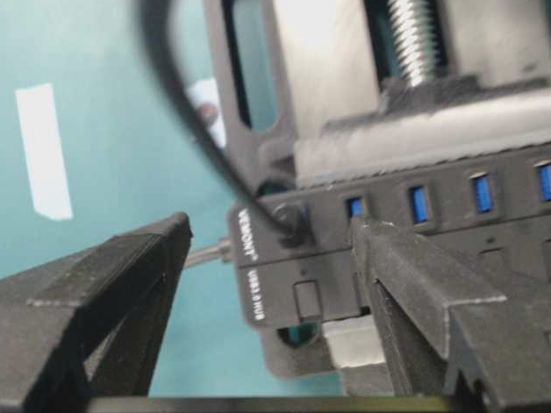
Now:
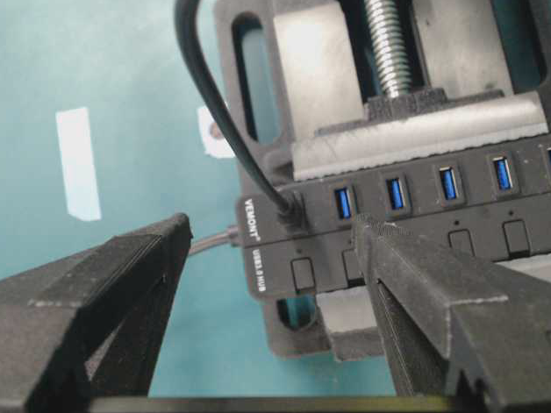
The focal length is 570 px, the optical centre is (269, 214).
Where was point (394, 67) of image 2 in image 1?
[419, 44]
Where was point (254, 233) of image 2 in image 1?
[250, 251]
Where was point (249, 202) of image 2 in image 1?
[243, 213]
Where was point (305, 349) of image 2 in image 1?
[307, 369]
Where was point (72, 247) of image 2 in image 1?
[41, 248]
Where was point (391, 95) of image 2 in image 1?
[414, 80]
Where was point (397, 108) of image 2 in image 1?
[421, 98]
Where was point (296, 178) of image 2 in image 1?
[300, 184]
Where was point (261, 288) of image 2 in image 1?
[259, 316]
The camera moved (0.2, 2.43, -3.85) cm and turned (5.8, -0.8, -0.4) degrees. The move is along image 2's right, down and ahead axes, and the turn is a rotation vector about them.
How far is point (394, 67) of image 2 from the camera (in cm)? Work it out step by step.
Match in image 1: (419, 44)
Lens distortion: small
Without the rotation = (419, 44) rotated by (-5.8, 0.8, 0.4) degrees = (425, 106)
Parallax in y = 106 - 67 = 39 px
Pixels from centre = 106 - 214 = -108 px
Depth = (focal length * move down - pixels from centre * move ahead) / parallax = (570 * 2.43 - (-108) * (-3.85)) / 39 = (1385.1 - 415.8) / 39 = 969.3 / 39 = 24.9 cm
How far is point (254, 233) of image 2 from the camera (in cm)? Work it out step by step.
Match in image 1: (250, 251)
Lens distortion: small
Without the rotation = (250, 251) rotated by (-5.8, 0.8, 0.4) degrees = (257, 309)
Parallax in y = 309 - 233 = 76 px
Pixels from centre = 309 - 214 = 95 px
Depth = (focal length * move down - pixels from centre * move ahead) / parallax = (570 * 2.43 - 95 * (-3.85)) / 76 = (1385.1 - (-365.75)) / 76 = 1750.85 / 76 = 23.0 cm
